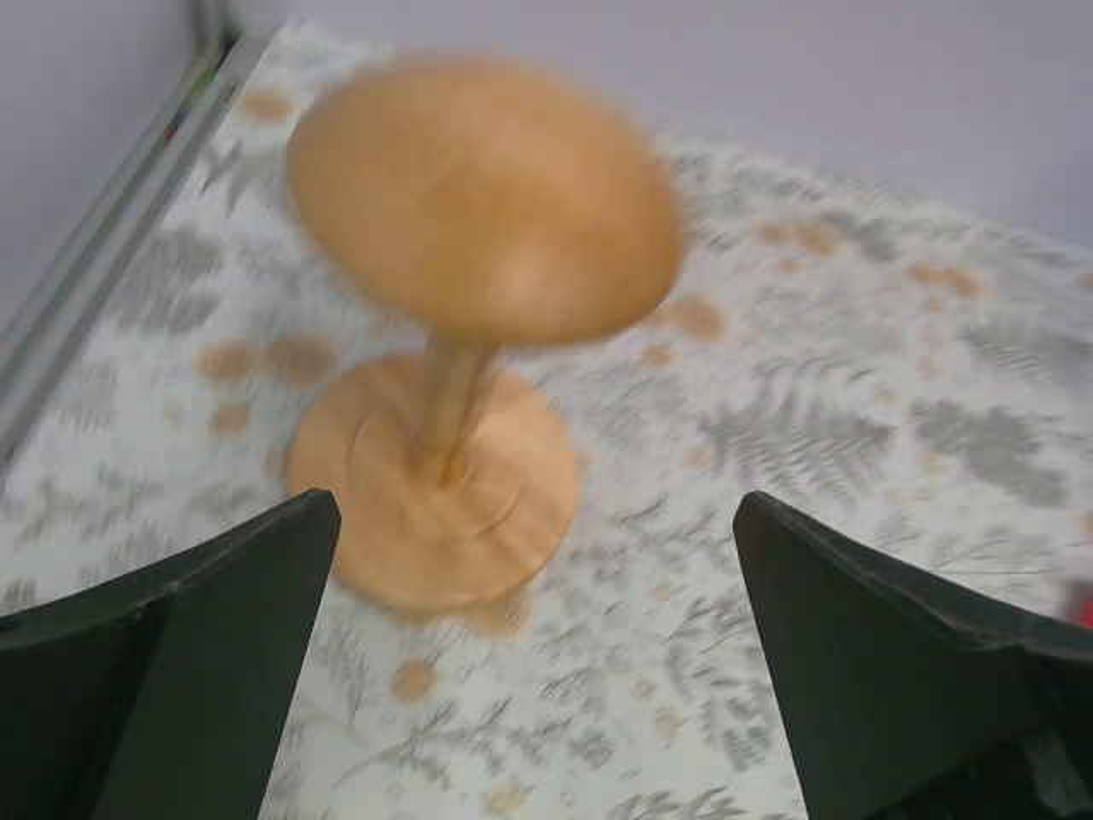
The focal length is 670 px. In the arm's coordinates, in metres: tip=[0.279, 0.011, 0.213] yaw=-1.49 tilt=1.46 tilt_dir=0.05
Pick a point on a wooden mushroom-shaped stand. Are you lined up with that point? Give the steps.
Wooden mushroom-shaped stand: pixel (461, 325)
Where the gripper would land, going straight down: (441, 688)
Error right in the image ≈ -0.020 m (as if seen from straight overhead; perspective puts the point's pixel right of the landing spot)
Error up in the image ≈ 0.044 m
Image right, in the arm's axes = (cos(yaw), sin(yaw)) = (cos(-1.49), sin(-1.49)) = (0.081, -0.997)
Image up, in the arm's axes = (-sin(yaw), cos(yaw)) = (0.997, 0.081)
Move = error right * image right + error up * image up = -0.020 * (0.081, -0.997) + 0.044 * (0.997, 0.081) = (0.042, 0.024) m
New position = tip + move = (0.279, 0.011) + (0.042, 0.024) = (0.321, 0.035) m
Distance to move = sqrt(0.042^2 + 0.024^2) = 0.048 m
Lined up (within 0.02 m)? 0.048 >= 0.02, so no
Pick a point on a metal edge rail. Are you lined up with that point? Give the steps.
Metal edge rail: pixel (103, 257)
Where the gripper would land, going straight down: (441, 688)
Error right in the image ≈ -0.227 m
Error up in the image ≈ 0.236 m
Image right, in the arm's axes = (cos(yaw), sin(yaw)) = (cos(-1.49), sin(-1.49)) = (0.081, -0.997)
Image up, in the arm's axes = (-sin(yaw), cos(yaw)) = (0.997, 0.081)
Move = error right * image right + error up * image up = -0.227 * (0.081, -0.997) + 0.236 * (0.997, 0.081) = (0.217, 0.245) m
New position = tip + move = (0.279, 0.011) + (0.217, 0.245) = (0.496, 0.256) m
Distance to move = sqrt(0.217^2 + 0.245^2) = 0.327 m
Lined up (within 0.02 m)? 0.327 >= 0.02, so no
